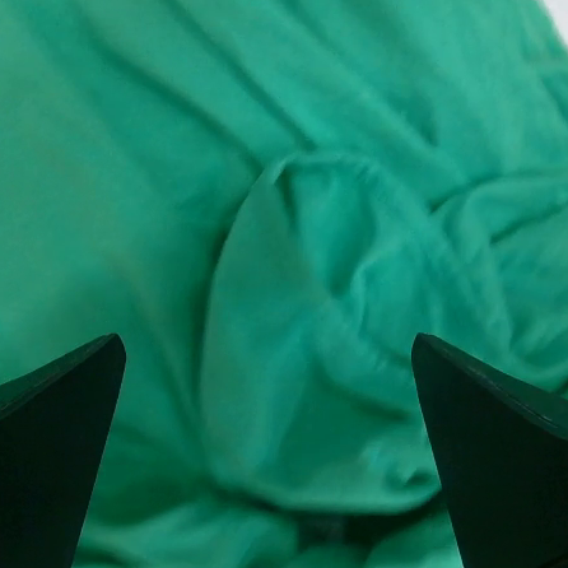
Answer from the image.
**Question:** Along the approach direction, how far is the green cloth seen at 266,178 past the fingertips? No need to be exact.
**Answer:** around 5 cm

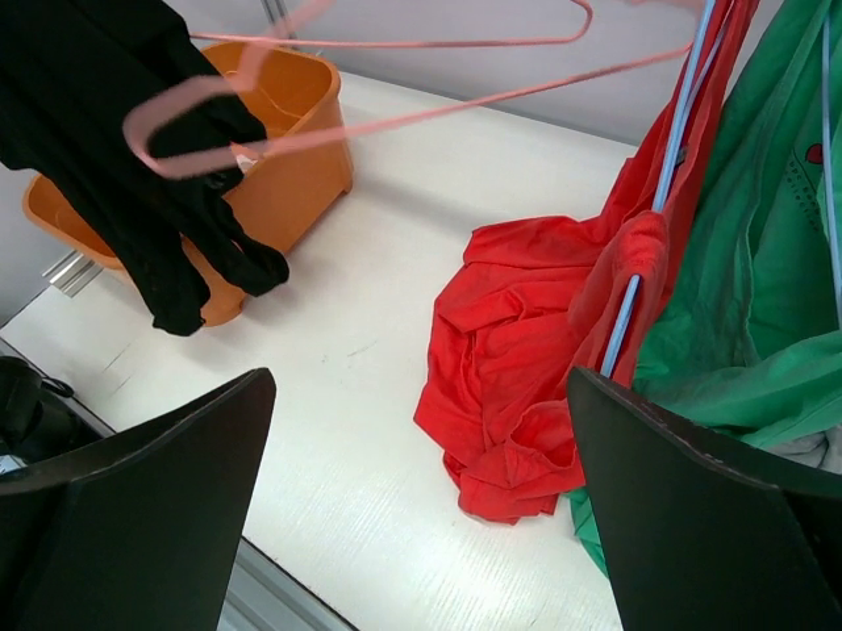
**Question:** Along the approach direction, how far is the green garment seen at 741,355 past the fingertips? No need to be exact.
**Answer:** around 13 cm

